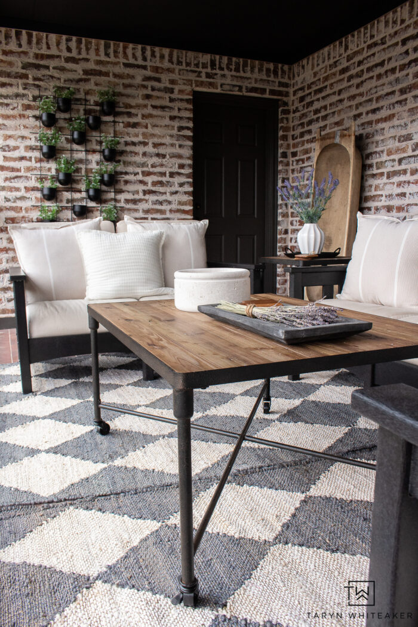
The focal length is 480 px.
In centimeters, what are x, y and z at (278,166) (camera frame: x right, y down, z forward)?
(79, -168, 549)

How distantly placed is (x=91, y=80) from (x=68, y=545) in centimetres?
452

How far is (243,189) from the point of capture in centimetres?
555

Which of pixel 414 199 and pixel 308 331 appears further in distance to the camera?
pixel 414 199

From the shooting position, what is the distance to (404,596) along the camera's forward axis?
0.48m

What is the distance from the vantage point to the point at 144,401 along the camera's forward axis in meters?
2.31

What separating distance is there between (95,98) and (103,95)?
0.35 feet

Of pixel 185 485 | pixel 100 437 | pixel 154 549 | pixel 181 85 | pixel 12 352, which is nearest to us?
pixel 185 485

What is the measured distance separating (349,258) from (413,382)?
1409 millimetres

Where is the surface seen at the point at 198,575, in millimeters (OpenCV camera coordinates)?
(-24, 609, 1117)

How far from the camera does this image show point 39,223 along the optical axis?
303 centimetres

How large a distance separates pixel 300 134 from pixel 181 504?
501 cm

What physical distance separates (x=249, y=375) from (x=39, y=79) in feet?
14.8

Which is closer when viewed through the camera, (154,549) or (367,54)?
(154,549)

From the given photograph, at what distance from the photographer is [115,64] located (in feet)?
15.5

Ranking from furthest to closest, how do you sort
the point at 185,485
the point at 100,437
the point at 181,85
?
the point at 181,85, the point at 100,437, the point at 185,485

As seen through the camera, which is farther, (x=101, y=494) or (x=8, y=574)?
(x=101, y=494)

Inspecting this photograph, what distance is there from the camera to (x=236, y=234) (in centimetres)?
557

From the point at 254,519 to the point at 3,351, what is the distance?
2.69 metres

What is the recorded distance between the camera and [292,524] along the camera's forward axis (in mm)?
1312

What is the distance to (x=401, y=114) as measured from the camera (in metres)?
3.90

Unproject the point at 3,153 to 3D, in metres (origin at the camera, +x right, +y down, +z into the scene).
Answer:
(-1.89, -1.47, 4.43)

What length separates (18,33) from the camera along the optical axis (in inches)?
173
